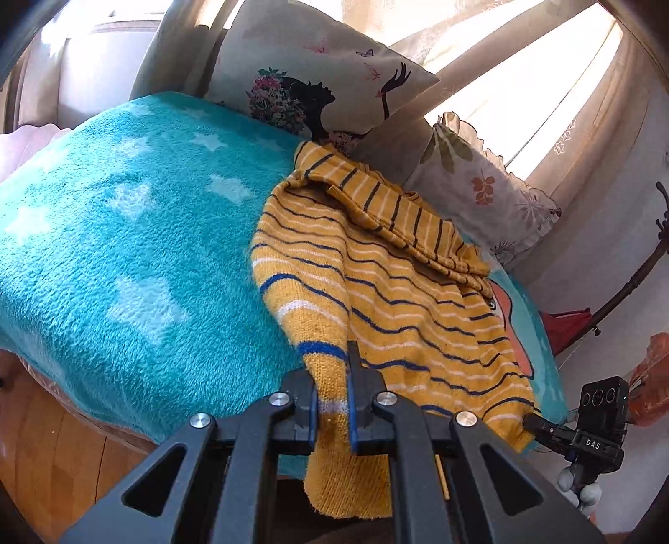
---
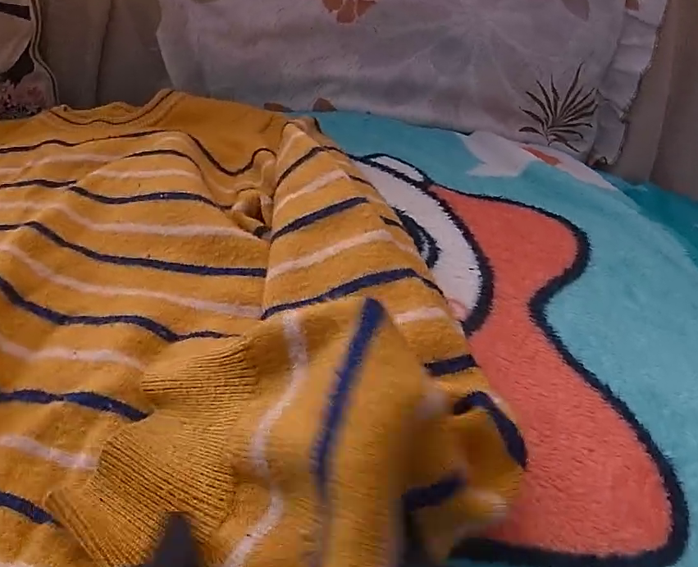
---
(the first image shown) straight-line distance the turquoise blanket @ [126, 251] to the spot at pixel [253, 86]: 0.38 m
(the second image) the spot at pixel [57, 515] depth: 0.11 m
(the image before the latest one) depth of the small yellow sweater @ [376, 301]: 0.24 m
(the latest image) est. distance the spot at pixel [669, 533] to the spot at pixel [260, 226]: 0.22 m
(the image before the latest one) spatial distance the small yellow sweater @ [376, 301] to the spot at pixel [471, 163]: 0.44 m
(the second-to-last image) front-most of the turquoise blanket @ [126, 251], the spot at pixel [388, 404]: the spot at pixel [388, 404]
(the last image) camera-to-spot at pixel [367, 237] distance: 0.20 m
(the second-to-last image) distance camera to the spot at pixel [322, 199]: 0.31 m
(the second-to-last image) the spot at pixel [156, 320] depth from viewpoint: 0.13 m
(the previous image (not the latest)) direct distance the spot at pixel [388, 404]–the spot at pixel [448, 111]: 0.56 m
